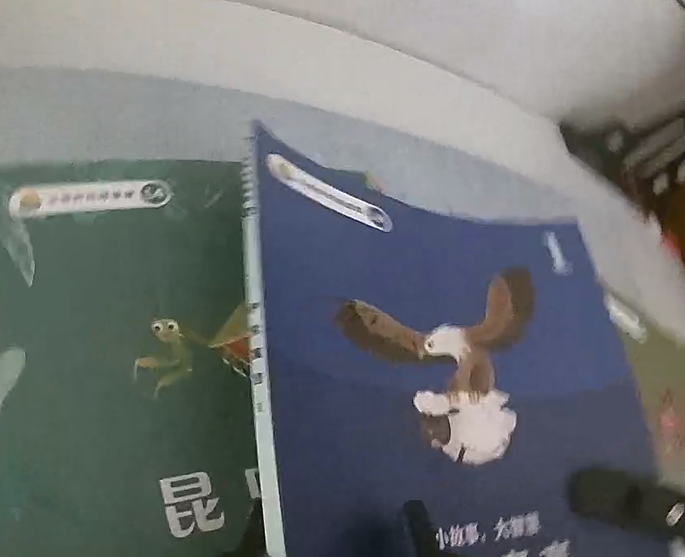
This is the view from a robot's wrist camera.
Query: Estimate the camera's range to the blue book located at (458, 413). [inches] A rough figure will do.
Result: Approximately 6 in
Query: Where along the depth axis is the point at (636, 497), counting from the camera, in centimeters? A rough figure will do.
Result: Approximately 14 cm
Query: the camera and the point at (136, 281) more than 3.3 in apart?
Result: Yes
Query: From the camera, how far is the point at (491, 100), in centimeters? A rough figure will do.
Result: Approximately 35 cm
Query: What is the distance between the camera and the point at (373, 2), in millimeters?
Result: Approximately 303 mm
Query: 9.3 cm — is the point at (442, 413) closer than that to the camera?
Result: No
